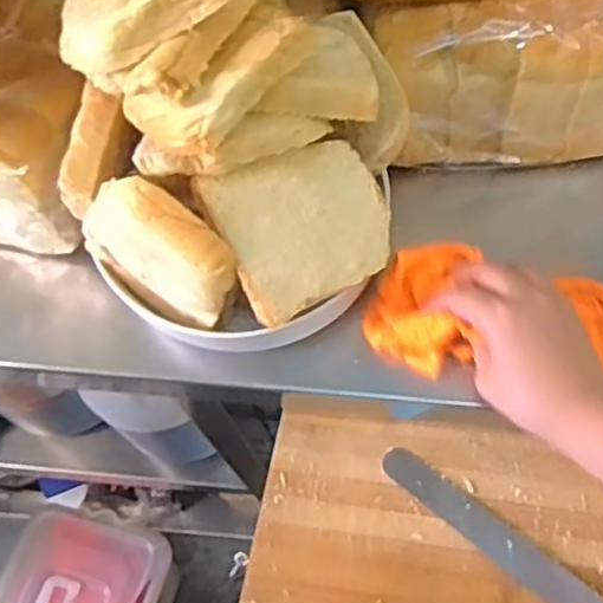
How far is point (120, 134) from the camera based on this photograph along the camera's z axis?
48.3 cm

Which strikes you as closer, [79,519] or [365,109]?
[365,109]

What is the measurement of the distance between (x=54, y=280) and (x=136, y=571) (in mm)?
717

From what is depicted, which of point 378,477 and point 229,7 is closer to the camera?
point 229,7

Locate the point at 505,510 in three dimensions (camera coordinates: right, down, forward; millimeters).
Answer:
(152, 155, 541)

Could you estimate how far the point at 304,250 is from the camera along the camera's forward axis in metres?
0.47

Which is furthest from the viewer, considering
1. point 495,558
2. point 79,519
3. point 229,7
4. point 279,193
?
point 79,519

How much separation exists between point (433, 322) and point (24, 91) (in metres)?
0.29

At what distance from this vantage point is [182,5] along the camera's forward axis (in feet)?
1.29

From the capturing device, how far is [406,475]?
0.56m

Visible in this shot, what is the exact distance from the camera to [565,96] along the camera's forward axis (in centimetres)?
51.7

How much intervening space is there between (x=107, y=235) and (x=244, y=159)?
107mm

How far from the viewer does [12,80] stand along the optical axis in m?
0.51

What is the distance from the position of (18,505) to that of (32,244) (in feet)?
2.88

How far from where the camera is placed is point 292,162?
479 millimetres

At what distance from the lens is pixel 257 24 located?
0.43m

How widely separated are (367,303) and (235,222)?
0.383 feet

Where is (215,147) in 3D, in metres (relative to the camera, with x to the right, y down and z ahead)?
(-0.043, -0.079, 0.423)

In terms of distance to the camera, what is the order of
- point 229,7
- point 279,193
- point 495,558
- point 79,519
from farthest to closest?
point 79,519 > point 495,558 > point 279,193 > point 229,7

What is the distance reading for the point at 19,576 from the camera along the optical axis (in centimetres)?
118.5

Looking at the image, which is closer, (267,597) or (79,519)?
(267,597)

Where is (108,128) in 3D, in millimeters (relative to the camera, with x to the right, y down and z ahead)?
(-109, -98, 481)

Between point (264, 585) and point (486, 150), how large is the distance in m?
0.35
